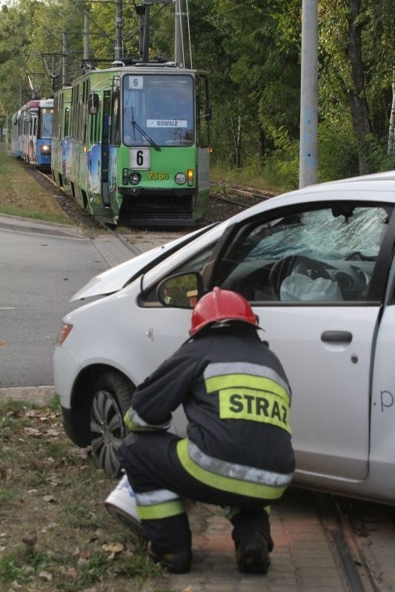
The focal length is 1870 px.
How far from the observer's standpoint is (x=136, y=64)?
37734 millimetres

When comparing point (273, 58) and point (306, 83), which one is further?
point (273, 58)

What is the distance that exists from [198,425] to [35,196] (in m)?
47.9

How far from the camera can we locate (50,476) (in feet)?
34.5

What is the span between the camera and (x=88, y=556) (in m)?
8.23

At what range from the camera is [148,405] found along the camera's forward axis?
25.5ft

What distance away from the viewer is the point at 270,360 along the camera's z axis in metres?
7.65

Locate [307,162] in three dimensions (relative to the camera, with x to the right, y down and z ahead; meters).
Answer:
(1.37, -1.66, 23.23)

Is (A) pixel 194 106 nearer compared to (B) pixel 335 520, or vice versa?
(B) pixel 335 520

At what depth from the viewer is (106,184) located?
124 feet

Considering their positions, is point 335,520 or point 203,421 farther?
point 335,520

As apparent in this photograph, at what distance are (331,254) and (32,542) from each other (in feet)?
7.55

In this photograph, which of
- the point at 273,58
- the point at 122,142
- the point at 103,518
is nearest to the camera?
the point at 103,518

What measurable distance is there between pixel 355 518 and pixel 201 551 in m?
1.30

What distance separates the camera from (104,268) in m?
28.1

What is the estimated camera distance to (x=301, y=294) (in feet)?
30.2

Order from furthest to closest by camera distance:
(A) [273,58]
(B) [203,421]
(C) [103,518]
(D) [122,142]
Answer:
(A) [273,58]
(D) [122,142]
(C) [103,518]
(B) [203,421]

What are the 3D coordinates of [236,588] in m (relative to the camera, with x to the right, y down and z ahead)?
(0.16, 1.22, 7.79)

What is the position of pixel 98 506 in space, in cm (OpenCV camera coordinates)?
(-50, 107, 950)

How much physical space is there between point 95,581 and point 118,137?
28.9 meters

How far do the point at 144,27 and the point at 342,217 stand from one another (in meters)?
31.6

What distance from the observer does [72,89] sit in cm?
4878

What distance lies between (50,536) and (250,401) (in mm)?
1662
